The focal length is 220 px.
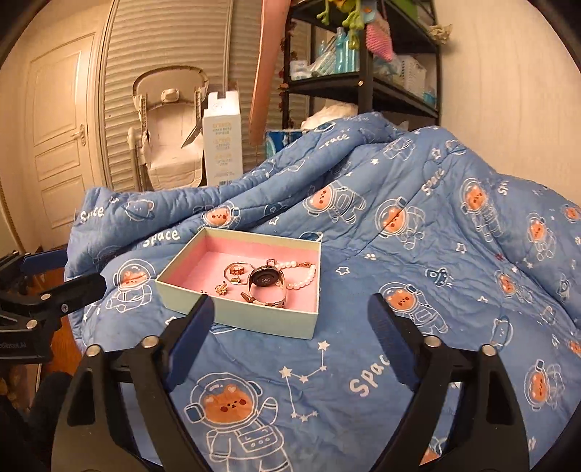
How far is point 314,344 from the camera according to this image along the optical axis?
23.4 centimetres

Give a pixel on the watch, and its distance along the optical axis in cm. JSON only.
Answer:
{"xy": [263, 281], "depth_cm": 31.0}

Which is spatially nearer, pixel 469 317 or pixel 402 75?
pixel 469 317

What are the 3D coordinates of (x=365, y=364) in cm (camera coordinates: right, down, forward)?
(8.3, 14.3, 20.5)

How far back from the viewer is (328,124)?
1.740 feet

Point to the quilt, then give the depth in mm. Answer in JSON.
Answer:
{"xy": [435, 290], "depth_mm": 303}

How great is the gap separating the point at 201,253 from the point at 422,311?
1.197 ft

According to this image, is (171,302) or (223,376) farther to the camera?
(171,302)

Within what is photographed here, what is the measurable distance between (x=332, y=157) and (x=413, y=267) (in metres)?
0.275

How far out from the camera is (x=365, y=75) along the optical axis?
0.567m

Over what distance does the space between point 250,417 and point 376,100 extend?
1.181 m

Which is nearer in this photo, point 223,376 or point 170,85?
point 223,376

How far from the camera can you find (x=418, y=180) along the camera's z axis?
37.0 centimetres

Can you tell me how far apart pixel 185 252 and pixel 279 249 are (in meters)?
0.150

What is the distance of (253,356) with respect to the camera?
0.705 ft

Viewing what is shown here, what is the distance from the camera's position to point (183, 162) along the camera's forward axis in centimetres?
110.9

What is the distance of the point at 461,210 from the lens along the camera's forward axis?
1.165 ft

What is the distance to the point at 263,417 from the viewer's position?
0.500 feet

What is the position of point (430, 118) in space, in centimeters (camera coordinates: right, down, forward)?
(86.4, -71.4, 104.1)
